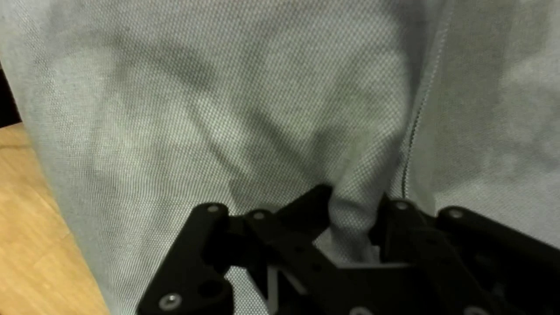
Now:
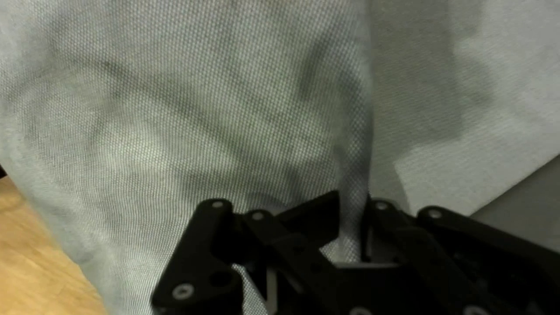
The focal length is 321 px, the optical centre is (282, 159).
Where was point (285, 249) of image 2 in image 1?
on the gripper
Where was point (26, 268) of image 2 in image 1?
[38, 207]
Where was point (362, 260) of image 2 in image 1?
on the gripper
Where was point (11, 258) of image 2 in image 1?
[26, 193]
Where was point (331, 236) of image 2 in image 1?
on the gripper
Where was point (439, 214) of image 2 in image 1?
on the gripper
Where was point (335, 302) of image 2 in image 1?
on the gripper
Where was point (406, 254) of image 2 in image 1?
on the gripper
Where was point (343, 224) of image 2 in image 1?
on the gripper
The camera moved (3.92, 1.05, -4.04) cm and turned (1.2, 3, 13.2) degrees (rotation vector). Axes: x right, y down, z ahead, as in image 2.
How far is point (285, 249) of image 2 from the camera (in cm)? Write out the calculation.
Match in image 1: it moves with the camera, so can't triangulate
Estimated depth: about 9.8 cm
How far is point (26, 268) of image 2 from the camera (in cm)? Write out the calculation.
Match in image 1: (38, 207)
Lens distortion: small
Corrected for the turn = (38, 207) rotated by (-1.2, -3, -13.2) degrees = (28, 275)
Parallax in y = 275 - 268 = 7 px, too small to triangulate
Estimated depth: about 124.5 cm
